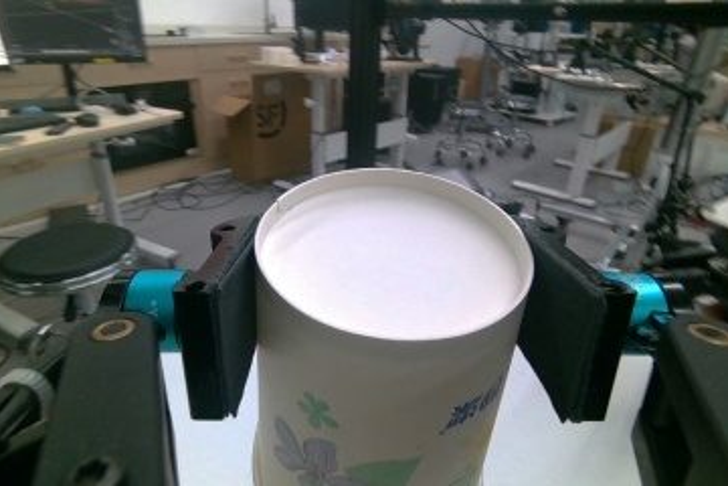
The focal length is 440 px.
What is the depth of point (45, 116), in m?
1.408
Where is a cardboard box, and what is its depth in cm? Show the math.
Location: (267, 144)
Endpoints: (256, 75), (277, 178)
Apparent span = √((277 − 256)² + (178 − 75)²) = 105 px
True span ≈ 62.1 cm
Depth = focal length × true span / apparent span = 440 × 62.1 / 105 = 260.2 cm
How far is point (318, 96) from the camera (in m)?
2.235
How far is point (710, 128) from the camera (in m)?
4.260
